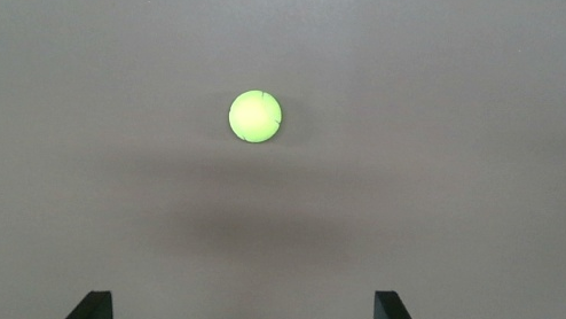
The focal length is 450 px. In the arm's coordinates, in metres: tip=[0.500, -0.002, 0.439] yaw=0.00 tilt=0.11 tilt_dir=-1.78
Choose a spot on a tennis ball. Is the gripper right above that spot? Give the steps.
Tennis ball: pixel (254, 114)
Going straight down, the gripper lands at: (271, 115)
Offset right in the picture: about -0.021 m
Offset up in the picture: about 0.002 m
Picture right, in the arm's axes = (cos(yaw), sin(yaw)) = (cos(0.00), sin(0.00)) = (1.000, 0.000)
Picture up, in the arm's axes = (-sin(yaw), cos(yaw)) = (0.000, 1.000)
Move = offset right * picture right + offset up * picture up = -0.021 * (1.000, 0.000) + 0.002 * (0.000, 1.000) = (-0.021, 0.002) m
New position = tip + move = (0.500, -0.002) + (-0.021, 0.002) = (0.479, 0.000) m
Distance to move = sqrt((-0.021)^2 + 0.002^2) = 0.021 m
Lined up (within 0.02 m)? 0.021 >= 0.02, so no
